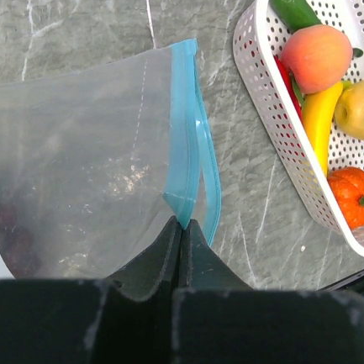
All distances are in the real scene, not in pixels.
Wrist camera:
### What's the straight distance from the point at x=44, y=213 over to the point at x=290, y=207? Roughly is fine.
Around 12 inches.

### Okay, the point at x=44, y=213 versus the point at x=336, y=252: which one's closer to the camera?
The point at x=44, y=213 is closer.

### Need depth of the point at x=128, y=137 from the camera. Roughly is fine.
Looks like 13 inches.

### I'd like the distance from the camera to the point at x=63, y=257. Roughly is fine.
Looks like 13 inches.

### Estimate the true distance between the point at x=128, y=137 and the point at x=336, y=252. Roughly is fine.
Roughly 14 inches.

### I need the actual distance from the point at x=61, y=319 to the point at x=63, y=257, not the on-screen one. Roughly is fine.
Looks like 12 inches.

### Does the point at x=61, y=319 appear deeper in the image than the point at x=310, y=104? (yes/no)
No.

